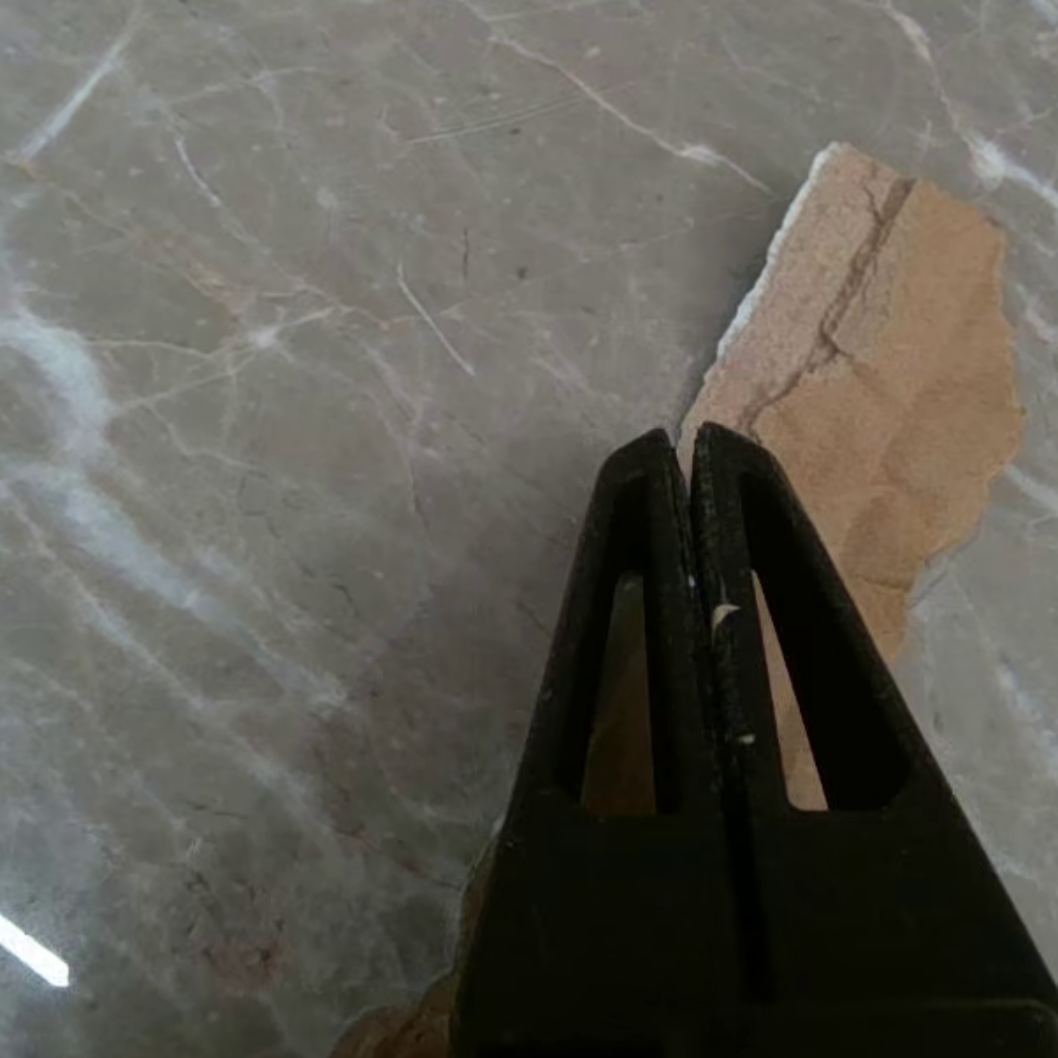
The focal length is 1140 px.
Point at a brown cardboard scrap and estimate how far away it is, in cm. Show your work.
Position in the image: (877, 378)
Endpoints: (729, 326), (1002, 469)
Size in pixels = √((1002 − 729)² + (469 − 326)²) = 308 px
Real size ≈ 3.7 cm
Depth = focal length × real size ÷ size in pixels = 1140 × 3.7 ÷ 308 = 13.7 cm
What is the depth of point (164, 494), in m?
0.108
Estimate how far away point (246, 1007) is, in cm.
9.7
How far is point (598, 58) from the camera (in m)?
0.139
